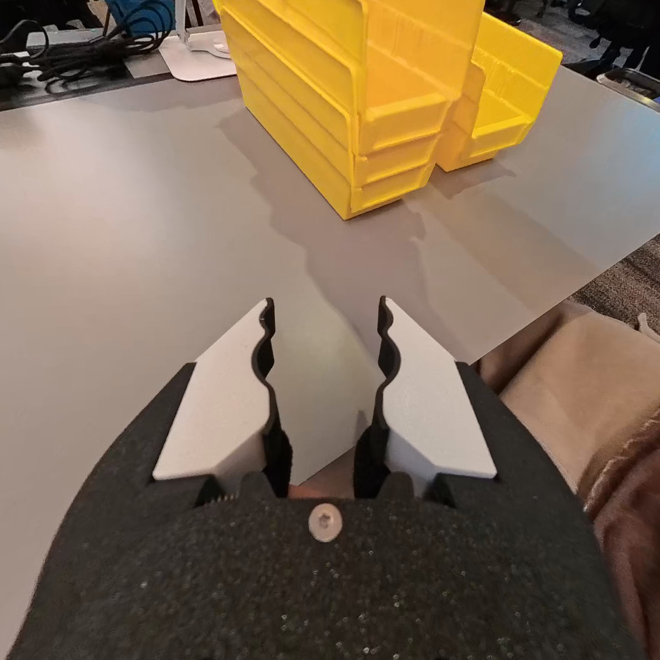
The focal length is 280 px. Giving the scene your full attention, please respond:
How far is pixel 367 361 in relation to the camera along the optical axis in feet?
0.74

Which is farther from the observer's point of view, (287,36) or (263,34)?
(263,34)

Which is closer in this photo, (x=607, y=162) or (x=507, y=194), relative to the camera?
(x=507, y=194)

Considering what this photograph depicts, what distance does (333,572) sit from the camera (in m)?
0.04

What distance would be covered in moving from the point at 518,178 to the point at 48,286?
51.6 cm

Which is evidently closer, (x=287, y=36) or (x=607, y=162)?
(x=287, y=36)

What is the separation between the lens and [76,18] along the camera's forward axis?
1.05m

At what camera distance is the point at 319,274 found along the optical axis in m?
0.26

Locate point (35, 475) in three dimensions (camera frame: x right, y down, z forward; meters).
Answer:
(-0.188, 0.093, 0.176)

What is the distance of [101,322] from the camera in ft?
0.75

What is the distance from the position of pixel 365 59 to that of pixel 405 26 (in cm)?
11.3

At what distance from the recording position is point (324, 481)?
185 mm

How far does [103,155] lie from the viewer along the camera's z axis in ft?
1.07

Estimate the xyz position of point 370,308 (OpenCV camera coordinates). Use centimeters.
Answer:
(3.6, -1.9, 24.8)

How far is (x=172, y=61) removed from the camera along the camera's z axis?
43.9 centimetres

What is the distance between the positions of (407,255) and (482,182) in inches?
6.49

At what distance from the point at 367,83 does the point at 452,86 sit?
0.10 m

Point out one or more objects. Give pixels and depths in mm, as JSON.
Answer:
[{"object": "grey table", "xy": [125, 214], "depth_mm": 286}, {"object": "separate yellow bin", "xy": [507, 103], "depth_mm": 329}]
